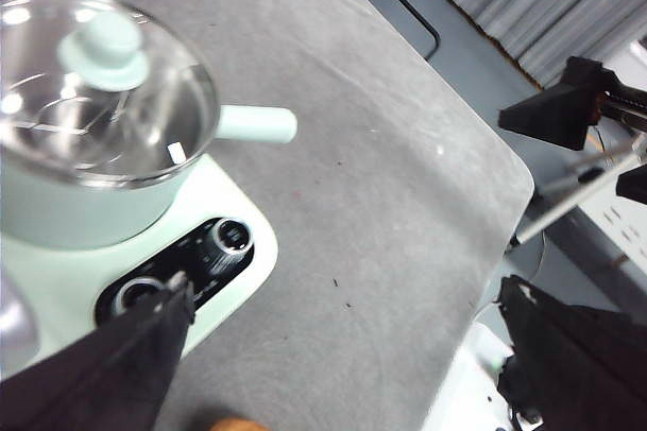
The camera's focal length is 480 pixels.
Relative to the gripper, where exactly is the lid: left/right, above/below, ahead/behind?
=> 6.1 inches left, 0.3 inches up and 8.2 inches forward
